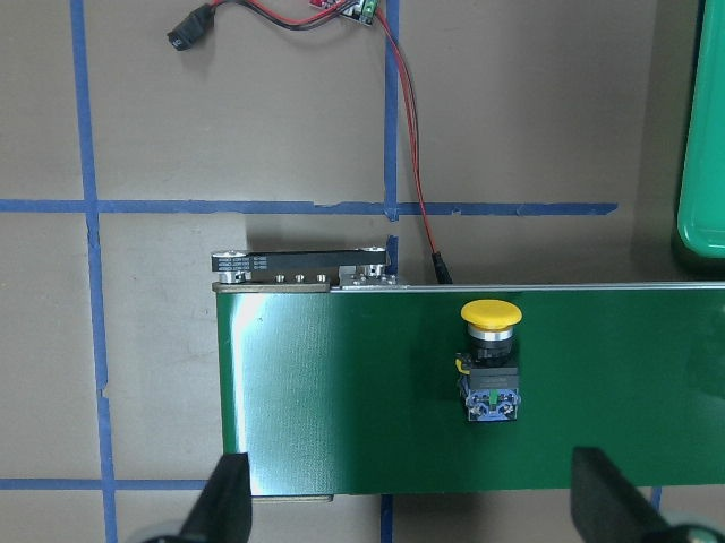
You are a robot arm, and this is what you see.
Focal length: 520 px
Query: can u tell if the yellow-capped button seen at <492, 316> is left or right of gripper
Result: Hmm, right.
